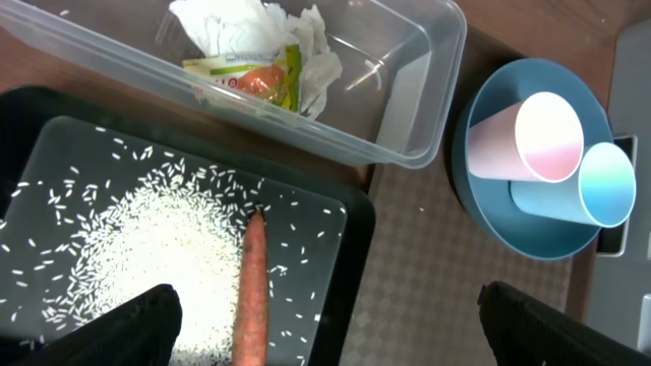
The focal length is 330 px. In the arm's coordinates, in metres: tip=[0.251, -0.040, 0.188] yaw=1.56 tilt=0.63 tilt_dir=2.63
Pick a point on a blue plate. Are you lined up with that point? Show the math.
Blue plate: at (543, 238)
Where the gripper would land if lowered vertically: (252, 243)
Error right in the picture ≈ 0.298 m
Error up in the picture ≈ 0.000 m
Picture right, in the arm's axes = (cos(yaw), sin(yaw)) = (cos(1.56), sin(1.56)) = (0.011, 1.000)
Picture up, in the arm's axes = (-sin(yaw), cos(yaw)) = (-1.000, 0.011)
Move = error right * picture right + error up * picture up = 0.298 * (0.011, 1.000) + 0.000 * (-1.000, 0.011) = (0.003, 0.298) m
Goal = tip + move = (0.251, -0.040) + (0.003, 0.298) = (0.254, 0.258) m
Distance to move = sqrt(0.003^2 + 0.298^2) = 0.298 m
Lined up (within 0.02 m)? 0.298 >= 0.02, so no
